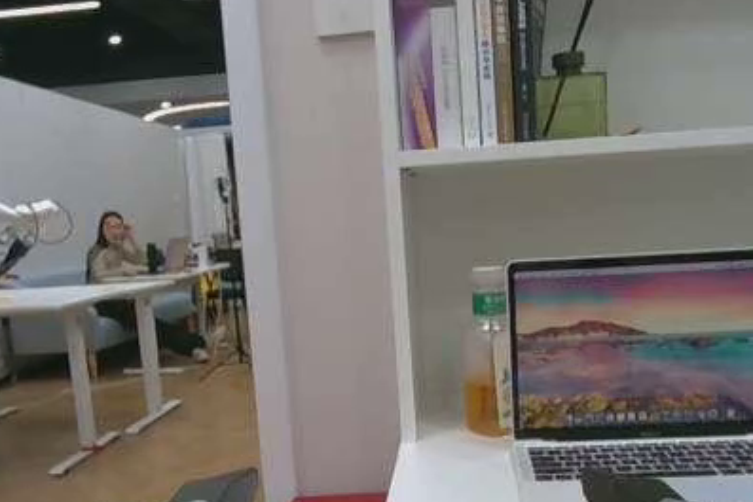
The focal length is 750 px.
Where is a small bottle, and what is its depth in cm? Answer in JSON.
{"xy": [488, 374], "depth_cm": 89.5}
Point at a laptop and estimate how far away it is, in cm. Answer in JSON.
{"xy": [649, 358], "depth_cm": 81.2}
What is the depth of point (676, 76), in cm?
103.9
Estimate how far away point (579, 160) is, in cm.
94.8
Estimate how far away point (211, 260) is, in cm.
600.7
